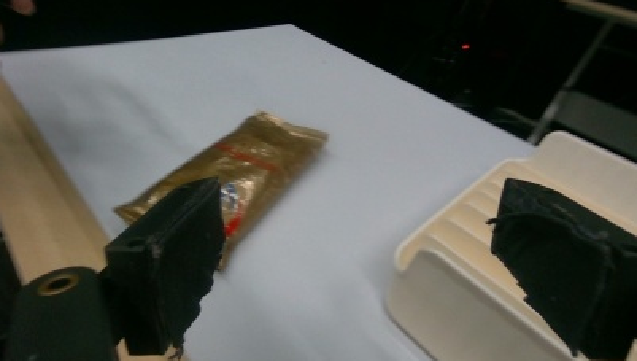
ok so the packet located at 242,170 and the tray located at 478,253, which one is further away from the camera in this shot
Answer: packet
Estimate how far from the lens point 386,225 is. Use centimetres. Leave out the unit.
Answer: 31.8
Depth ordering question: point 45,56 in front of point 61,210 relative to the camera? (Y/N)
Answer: N
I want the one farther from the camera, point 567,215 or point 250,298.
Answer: point 250,298
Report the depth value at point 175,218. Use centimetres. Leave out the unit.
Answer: 7.1
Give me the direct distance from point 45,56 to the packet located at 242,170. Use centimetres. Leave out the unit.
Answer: 37.5
